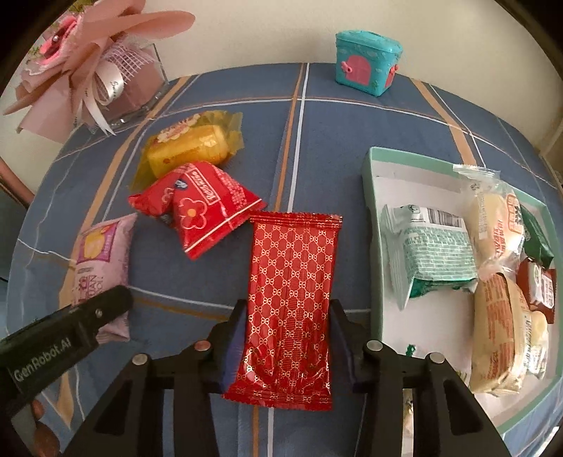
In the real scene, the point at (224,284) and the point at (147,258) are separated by 0.07 meters, point to point.
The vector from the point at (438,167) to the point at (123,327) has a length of 0.28 meters.
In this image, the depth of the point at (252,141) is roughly 0.19 meters.
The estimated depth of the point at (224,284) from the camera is 0.14 meters.
